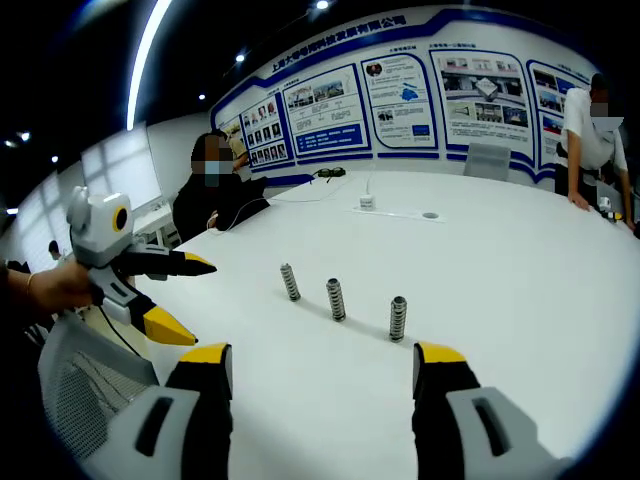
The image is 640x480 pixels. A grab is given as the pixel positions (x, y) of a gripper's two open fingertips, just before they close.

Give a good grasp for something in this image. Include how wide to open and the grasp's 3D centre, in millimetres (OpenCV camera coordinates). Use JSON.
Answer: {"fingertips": [[380, 320], [415, 322]], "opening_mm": 36, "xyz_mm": [75, 75, 194]}

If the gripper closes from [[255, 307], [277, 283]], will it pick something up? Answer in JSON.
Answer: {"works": false, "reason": "slips"}

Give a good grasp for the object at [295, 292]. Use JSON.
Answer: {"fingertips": [[276, 286], [305, 281]]}

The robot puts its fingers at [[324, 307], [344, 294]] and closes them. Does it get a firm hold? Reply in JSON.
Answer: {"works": true}

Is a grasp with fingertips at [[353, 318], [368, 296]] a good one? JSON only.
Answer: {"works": false, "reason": "misses"}

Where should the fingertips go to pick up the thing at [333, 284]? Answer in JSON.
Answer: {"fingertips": [[323, 318], [346, 287]]}

